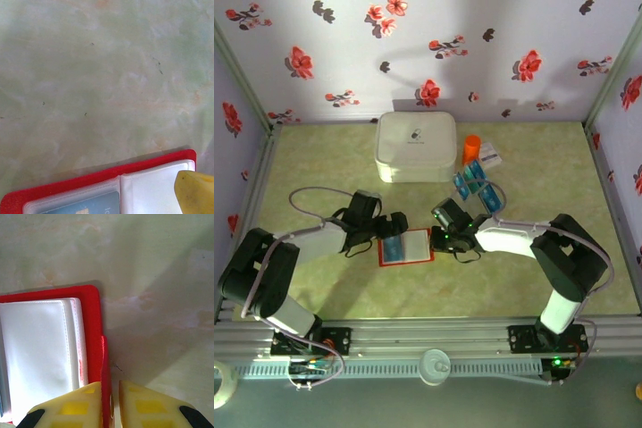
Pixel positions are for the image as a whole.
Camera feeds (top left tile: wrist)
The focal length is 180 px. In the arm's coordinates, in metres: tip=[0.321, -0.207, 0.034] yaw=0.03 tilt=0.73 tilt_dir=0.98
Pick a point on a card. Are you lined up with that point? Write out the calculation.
Card: pixel (77, 211)
Spot straight below the gripper: (68, 160)
Error right in the picture ≈ 0.001 m
Error up in the picture ≈ -0.027 m
Picture right, in the arm's axes = (cos(yaw), sin(yaw)) = (cos(0.03), sin(0.03)) = (1.000, 0.030)
Picture up, in the arm's axes = (-sin(yaw), cos(yaw)) = (-0.030, 1.000)
Move = error right * picture right + error up * picture up = 0.001 * (1.000, 0.030) + (-0.027) * (-0.030, 1.000) = (0.002, -0.027) m
Goal = tip + move = (0.321, -0.207) + (0.002, -0.027) = (0.323, -0.234) m
Length of the move = sqrt(0.002^2 + (-0.027)^2) = 0.027 m
Lined up (within 0.02 m)? 0.027 >= 0.02, so no
